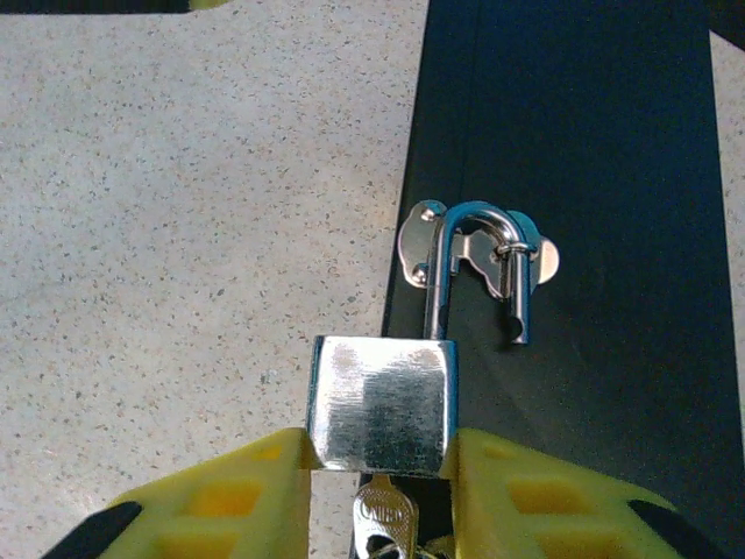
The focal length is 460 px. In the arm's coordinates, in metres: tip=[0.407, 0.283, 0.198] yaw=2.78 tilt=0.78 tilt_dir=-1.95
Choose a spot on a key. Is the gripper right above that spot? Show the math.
Key: at (384, 515)
Where the gripper would land: (380, 453)
Gap right in the image ≈ 0.001 m
Gap up in the image ≈ -0.013 m
Image right, in the arm's axes = (cos(yaw), sin(yaw)) = (cos(2.78), sin(2.78)) = (-0.935, 0.354)
Image up, in the arm's axes = (-sin(yaw), cos(yaw)) = (-0.354, -0.935)
Move = gap right × image right + gap up × image up = 0.001 × (-0.935, 0.354) + (-0.013) × (-0.354, -0.935) = (0.004, 0.013) m
Goal = tip + move = (0.407, 0.283) + (0.004, 0.013) = (0.411, 0.296) m
Length of the move = √(0.004² + 0.013²) = 0.014 m
Lined up (within 0.02 m)? 0.014 < 0.02, so yes
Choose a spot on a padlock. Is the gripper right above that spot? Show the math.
Padlock: at (384, 393)
Where the gripper would land: (380, 453)
Gap right in the image ≈ 0.001 m
Gap up in the image ≈ 0.011 m
Image right, in the arm's axes = (cos(yaw), sin(yaw)) = (cos(2.78), sin(2.78)) = (-0.935, 0.354)
Image up, in the arm's axes = (-sin(yaw), cos(yaw)) = (-0.354, -0.935)
Move = gap right × image right + gap up × image up = 0.001 × (-0.935, 0.354) + 0.011 × (-0.354, -0.935) = (-0.005, -0.010) m
Goal = tip + move = (0.407, 0.283) + (-0.005, -0.010) = (0.402, 0.273) m
Length of the move = √((-0.005)² + (-0.010)²) = 0.011 m
Lined up (within 0.02 m)? 0.011 < 0.02, so yes
